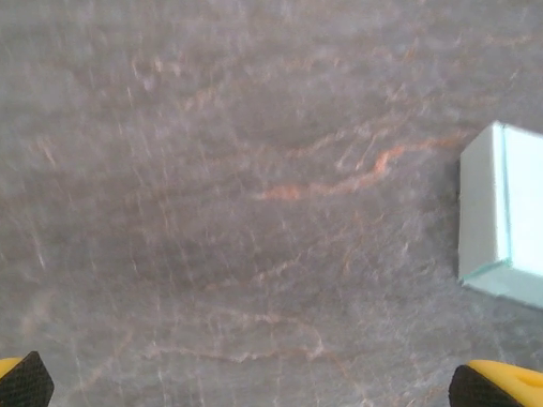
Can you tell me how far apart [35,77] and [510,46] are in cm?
39.8

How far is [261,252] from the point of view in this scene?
259 mm

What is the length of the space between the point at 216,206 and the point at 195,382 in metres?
0.11

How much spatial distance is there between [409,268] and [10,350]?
0.24 meters

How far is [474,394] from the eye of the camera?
0.09m

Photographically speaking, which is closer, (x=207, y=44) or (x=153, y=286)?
(x=153, y=286)

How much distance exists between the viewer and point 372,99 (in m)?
0.34

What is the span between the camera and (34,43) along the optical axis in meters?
0.29

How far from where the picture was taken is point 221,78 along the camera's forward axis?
31.4cm

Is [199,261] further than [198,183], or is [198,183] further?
[198,183]

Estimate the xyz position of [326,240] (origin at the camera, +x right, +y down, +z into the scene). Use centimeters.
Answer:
(3.5, 2.4, 27.2)

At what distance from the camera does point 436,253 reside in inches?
11.20

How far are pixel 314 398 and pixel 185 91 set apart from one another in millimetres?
219

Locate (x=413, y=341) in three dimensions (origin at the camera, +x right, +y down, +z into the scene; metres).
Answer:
(0.085, 0.082, 0.253)

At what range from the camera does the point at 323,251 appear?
268 millimetres

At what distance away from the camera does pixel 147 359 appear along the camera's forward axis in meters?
0.22

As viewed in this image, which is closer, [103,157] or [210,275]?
[210,275]

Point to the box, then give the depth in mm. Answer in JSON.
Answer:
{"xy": [537, 223], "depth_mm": 258}
